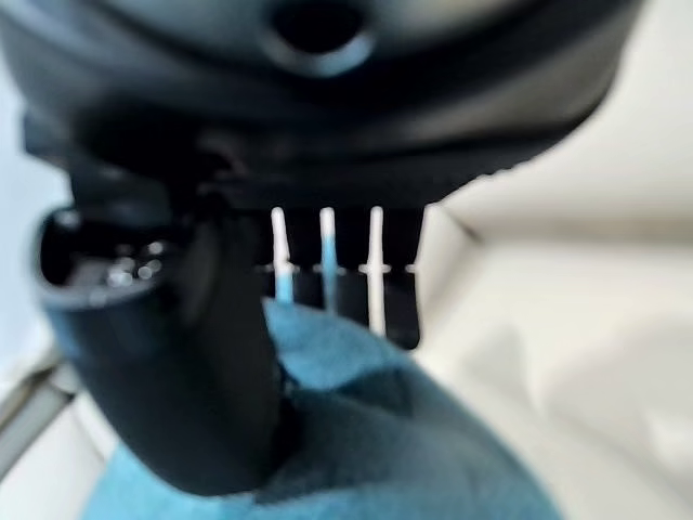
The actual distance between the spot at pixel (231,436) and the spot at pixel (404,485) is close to 0.053 m.
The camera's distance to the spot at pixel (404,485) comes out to 0.096 m.
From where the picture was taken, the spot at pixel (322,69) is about 0.043 m away.
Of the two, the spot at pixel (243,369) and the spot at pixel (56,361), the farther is the spot at pixel (56,361).
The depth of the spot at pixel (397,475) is 0.098 m.
